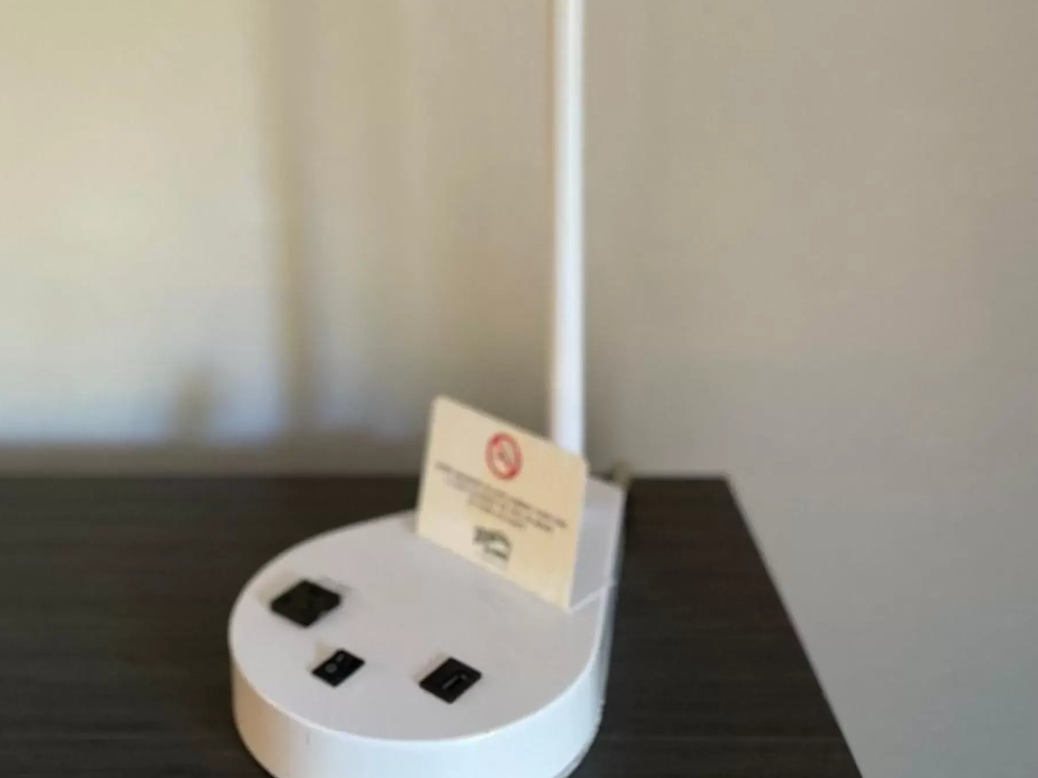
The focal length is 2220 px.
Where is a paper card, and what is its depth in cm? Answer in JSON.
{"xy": [501, 499], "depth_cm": 91.8}
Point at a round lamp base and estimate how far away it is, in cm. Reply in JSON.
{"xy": [420, 672], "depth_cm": 85.0}
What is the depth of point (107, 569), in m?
0.976
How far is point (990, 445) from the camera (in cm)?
109.1
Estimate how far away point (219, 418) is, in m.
1.107
